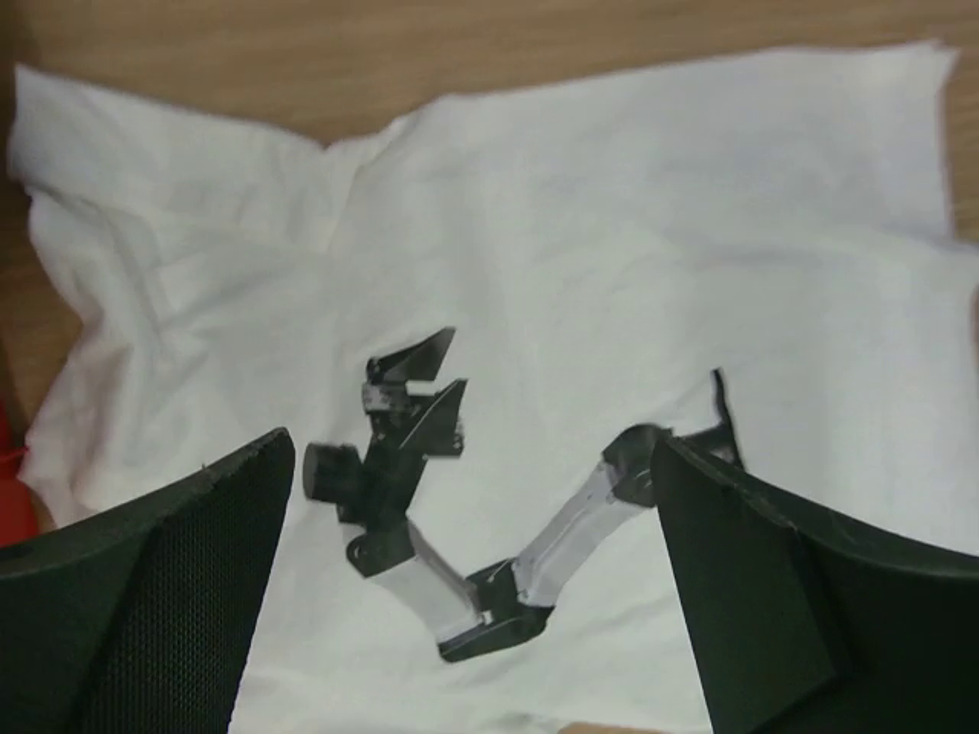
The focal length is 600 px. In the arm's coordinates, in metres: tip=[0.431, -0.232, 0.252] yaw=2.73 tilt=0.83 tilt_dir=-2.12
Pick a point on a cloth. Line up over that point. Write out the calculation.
Cloth: pixel (620, 236)
Going straight down, the gripper lands at: (422, 379)
Offset right in the picture ≈ 0.128 m
Offset up in the picture ≈ 0.093 m
Picture right, in the arm's axes = (cos(yaw), sin(yaw)) = (cos(2.73), sin(2.73)) = (-0.916, 0.400)
Picture up, in the arm's axes = (-sin(yaw), cos(yaw)) = (-0.400, -0.916)
Move = offset right · picture right + offset up · picture up = 0.128 · (-0.916, 0.400) + 0.093 · (-0.400, -0.916) = (-0.154, -0.034) m
Target = tip + move = (0.431, -0.232) + (-0.154, -0.034) = (0.277, -0.266) m
Length of the move = √((-0.154)² + (-0.034)²) = 0.158 m
Lined up before moving (within 0.02 m)? 0.158 ≥ 0.02, so no
